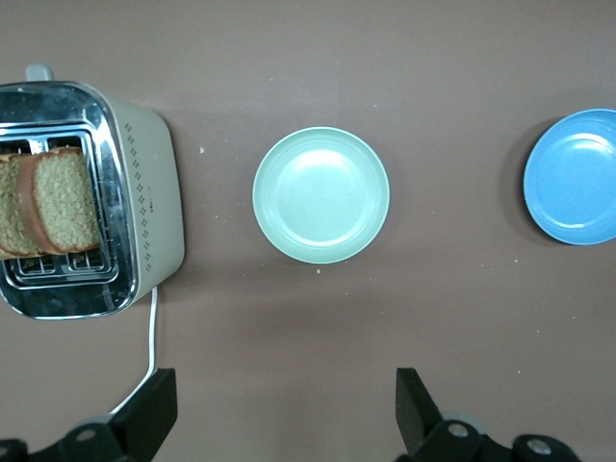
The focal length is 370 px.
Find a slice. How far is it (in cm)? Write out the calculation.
Position in the image: (54, 190)
Endpoints: (48, 153), (64, 253)
Size in pixels = sqrt((64 - 48)**2 + (253 - 153)**2) = 101 px
Physical size ~ 9.8 cm
Distance = focal length * physical size / size in pixels = 370 * 9.8 / 101 = 35.9 cm
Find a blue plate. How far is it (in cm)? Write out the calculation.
Position in the image: (570, 175)
Endpoints: (569, 115), (569, 243)
Size in pixels = 243 - 115 = 128 px
Physical size ~ 18.8 cm
Distance = focal length * physical size / size in pixels = 370 * 18.8 / 128 = 54.3 cm
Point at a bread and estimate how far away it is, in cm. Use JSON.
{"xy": [15, 244], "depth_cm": 37.4}
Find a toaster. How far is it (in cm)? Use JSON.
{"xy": [122, 139], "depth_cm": 39.2}
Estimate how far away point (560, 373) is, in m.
0.621
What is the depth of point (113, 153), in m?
0.381
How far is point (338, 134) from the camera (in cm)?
53.2
